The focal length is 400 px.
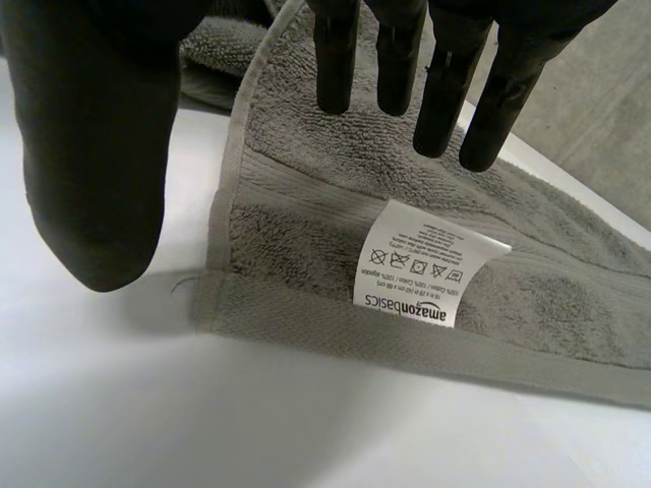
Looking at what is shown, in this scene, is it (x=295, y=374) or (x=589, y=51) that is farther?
(x=589, y=51)

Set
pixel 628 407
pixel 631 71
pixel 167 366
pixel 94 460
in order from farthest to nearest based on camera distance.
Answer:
pixel 631 71, pixel 628 407, pixel 167 366, pixel 94 460

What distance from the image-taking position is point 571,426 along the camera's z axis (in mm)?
157

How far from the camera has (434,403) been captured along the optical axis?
137 millimetres

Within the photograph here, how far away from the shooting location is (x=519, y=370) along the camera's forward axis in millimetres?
168

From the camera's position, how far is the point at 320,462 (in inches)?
4.32

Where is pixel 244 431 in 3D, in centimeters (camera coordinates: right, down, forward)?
(-2.1, 5.2, 10.9)

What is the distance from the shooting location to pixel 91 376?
0.347ft

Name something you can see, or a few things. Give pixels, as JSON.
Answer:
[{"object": "care label", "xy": [423, 266]}]

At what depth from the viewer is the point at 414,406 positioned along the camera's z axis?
0.133 m

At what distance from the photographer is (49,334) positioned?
109 mm

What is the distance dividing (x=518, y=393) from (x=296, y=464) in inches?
3.85

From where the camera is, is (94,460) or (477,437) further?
(477,437)

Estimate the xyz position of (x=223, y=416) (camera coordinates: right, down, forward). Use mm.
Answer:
(-27, 48, 110)

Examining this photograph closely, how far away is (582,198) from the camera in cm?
52.9

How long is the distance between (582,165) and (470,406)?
23.39 inches

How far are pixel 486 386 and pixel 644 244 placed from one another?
470 mm
